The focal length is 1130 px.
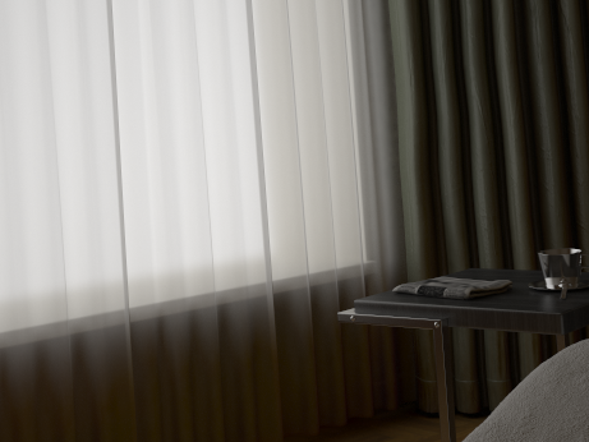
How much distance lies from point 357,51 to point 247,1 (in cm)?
47

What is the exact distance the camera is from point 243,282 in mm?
3095

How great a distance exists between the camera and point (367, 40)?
3.39m

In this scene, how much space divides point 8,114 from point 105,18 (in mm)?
365

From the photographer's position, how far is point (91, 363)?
2832mm

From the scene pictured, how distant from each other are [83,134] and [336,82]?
2.91 feet

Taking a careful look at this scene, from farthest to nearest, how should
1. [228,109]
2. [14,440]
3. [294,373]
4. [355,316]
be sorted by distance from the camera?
[294,373]
[228,109]
[14,440]
[355,316]

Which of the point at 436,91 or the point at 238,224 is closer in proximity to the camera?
the point at 238,224

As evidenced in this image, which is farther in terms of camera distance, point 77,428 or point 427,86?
point 427,86

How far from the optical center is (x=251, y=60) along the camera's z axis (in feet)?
10.2

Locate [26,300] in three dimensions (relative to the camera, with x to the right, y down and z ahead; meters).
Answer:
(-0.63, 0.18, 2.70)

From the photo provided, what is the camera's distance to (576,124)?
3363mm

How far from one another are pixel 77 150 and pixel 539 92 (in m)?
1.41

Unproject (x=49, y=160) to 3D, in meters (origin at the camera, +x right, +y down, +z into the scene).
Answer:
(-0.59, -0.15, 2.71)

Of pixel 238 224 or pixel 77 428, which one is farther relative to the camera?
pixel 238 224

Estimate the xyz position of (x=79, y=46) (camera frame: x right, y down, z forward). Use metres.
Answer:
(-0.53, -0.43, 2.75)

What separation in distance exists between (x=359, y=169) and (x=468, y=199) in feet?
1.14

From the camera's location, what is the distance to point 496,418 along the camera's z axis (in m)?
1.85

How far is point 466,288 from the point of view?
2.46 meters

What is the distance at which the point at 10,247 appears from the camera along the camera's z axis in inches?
105

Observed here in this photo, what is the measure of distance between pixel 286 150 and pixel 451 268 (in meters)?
0.66

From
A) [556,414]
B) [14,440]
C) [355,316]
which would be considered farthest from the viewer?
[14,440]

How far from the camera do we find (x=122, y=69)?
288cm
